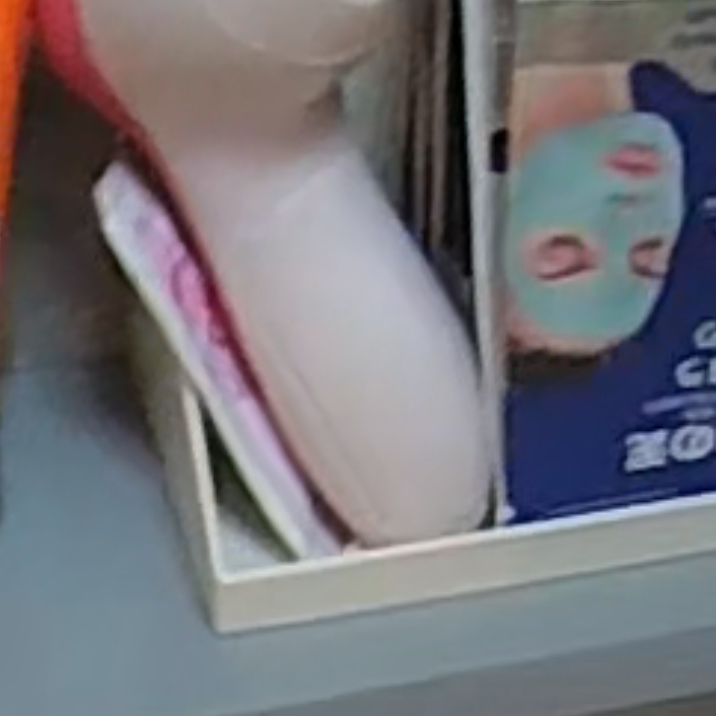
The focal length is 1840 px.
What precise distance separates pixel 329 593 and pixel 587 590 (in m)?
0.05

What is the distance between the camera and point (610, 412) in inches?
12.38

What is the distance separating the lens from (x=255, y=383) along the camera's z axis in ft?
1.00

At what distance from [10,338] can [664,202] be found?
0.14 m

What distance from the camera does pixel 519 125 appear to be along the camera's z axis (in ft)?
0.94

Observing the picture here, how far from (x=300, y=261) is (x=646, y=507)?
78 mm

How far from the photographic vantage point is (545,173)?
289mm

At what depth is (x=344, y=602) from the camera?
0.31 metres

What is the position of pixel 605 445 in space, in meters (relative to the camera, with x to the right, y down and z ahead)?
(0.043, 0.015, 0.317)

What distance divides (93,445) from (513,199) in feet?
0.36

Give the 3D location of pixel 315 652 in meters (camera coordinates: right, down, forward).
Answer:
(-0.007, 0.050, 0.309)

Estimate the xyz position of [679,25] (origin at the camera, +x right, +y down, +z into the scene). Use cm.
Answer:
(4.8, -5.0, 28.0)

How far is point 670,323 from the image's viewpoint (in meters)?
0.31

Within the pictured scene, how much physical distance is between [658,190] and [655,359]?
0.106ft

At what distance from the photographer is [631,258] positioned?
0.30 m

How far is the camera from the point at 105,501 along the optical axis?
35.4 cm

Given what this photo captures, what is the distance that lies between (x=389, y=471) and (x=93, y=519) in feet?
0.23

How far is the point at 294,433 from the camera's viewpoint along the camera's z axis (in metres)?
0.31
